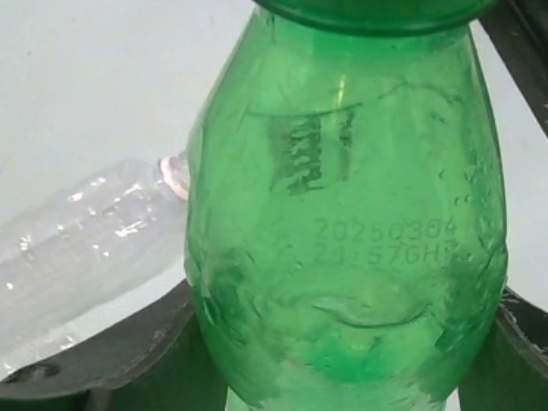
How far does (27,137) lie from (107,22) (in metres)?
0.115

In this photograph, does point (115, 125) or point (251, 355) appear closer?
point (251, 355)

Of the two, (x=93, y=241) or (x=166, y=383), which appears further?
(x=93, y=241)

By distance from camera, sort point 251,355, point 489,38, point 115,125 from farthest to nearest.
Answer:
point 115,125
point 489,38
point 251,355

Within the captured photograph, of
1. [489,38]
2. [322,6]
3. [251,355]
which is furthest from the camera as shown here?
[489,38]

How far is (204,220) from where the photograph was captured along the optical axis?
0.094 meters

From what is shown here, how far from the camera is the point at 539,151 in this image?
0.337 m

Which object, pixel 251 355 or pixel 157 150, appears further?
pixel 157 150

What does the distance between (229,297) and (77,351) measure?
0.024 meters

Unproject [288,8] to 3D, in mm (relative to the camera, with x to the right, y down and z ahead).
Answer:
(2, -25, 72)

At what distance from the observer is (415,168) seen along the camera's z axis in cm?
7.8

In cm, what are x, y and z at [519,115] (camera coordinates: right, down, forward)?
(15.6, -5.8, 34.8)

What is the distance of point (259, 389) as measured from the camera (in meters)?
0.101

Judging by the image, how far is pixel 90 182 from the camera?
40.9 centimetres

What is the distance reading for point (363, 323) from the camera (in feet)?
0.278

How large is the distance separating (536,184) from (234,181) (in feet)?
0.977

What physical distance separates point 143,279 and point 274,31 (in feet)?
1.188

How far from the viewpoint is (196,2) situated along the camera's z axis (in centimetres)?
46.8

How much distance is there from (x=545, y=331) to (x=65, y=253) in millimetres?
410

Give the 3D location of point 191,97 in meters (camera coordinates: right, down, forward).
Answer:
(-0.061, -0.082, 0.445)

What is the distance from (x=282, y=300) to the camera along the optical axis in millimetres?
86

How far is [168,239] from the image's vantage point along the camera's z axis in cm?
42.0

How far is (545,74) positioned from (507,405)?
1.033ft
